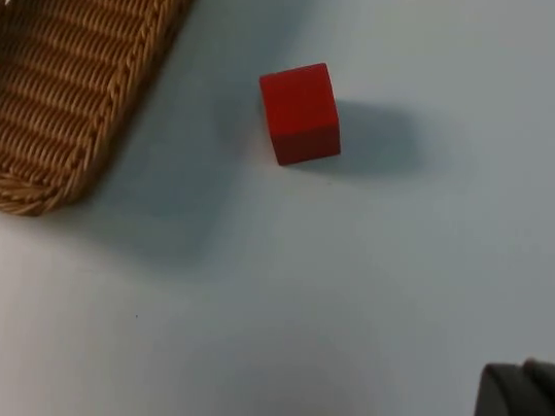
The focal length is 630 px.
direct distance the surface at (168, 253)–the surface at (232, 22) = 20.2 centimetres
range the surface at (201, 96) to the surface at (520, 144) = 24.4 centimetres
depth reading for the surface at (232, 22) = 52.6 centimetres
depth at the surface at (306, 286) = 43.8 centimetres
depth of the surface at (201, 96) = 50.4 centimetres
